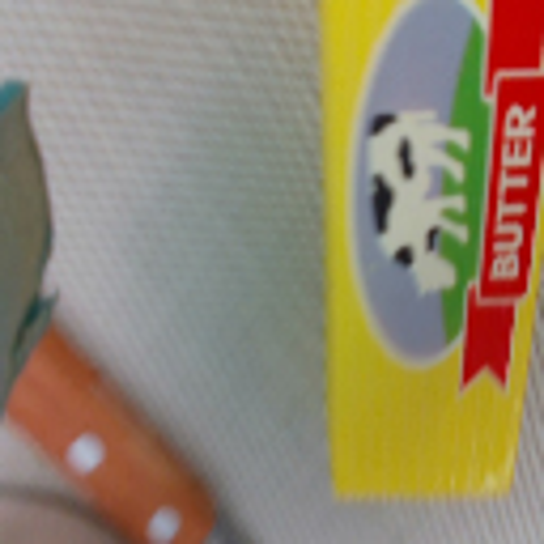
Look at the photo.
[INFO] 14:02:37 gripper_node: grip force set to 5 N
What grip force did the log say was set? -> 5 N
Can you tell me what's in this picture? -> A yellow butter package with a cow on it lies on a pale textured surface, with a blurry orange-brown handle and a grey-green object at the left.
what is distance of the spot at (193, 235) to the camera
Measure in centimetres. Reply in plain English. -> Somewhere near 10.7 centimetres.
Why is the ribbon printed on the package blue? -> The ribbon printed on the package is actually red, not blue.
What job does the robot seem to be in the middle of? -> Possibly handling kitchen items
